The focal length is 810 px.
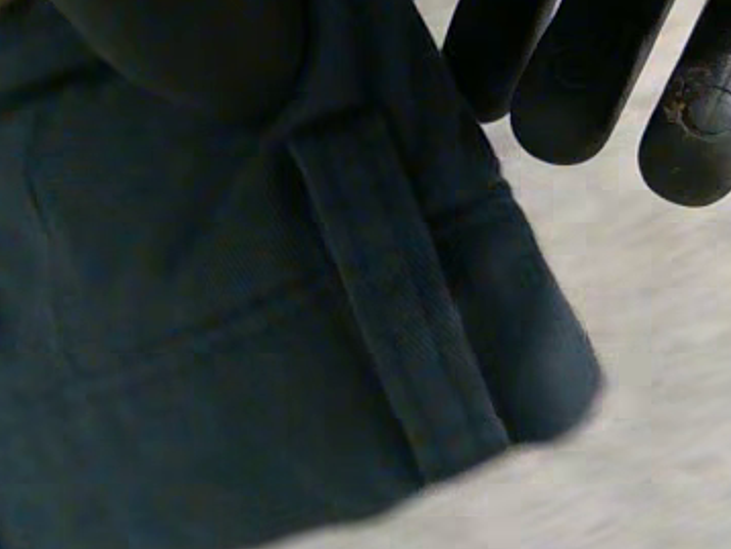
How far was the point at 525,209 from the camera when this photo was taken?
54.6cm

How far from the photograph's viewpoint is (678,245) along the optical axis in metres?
0.530

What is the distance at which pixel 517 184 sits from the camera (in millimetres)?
549

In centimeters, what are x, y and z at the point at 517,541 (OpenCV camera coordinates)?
(9.5, 16.5, 51.1)

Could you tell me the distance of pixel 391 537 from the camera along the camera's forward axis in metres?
0.520

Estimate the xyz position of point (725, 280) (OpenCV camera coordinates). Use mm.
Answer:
(242, 5, 523)

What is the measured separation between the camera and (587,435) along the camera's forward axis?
1.696ft

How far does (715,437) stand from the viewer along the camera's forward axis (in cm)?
50.7

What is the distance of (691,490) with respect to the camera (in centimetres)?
50.4

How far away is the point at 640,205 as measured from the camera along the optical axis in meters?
0.538

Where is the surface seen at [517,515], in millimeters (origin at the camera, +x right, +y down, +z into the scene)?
(96, 149, 514)

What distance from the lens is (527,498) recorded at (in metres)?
0.515
